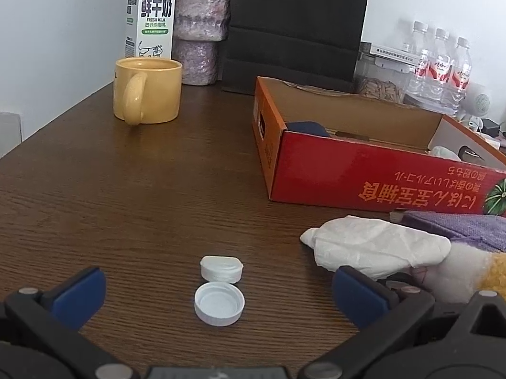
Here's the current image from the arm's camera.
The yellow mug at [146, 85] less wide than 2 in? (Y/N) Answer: N
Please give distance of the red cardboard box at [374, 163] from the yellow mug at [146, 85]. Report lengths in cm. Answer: 29.3 cm
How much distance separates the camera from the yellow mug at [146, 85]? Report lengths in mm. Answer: It's roughly 442 mm from the lens.
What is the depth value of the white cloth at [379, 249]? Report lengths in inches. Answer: 8.9 in.
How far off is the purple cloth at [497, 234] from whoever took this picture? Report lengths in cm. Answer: Looks like 22.0 cm.
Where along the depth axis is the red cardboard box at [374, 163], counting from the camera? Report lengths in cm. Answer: The red cardboard box at [374, 163] sits about 30.6 cm away.
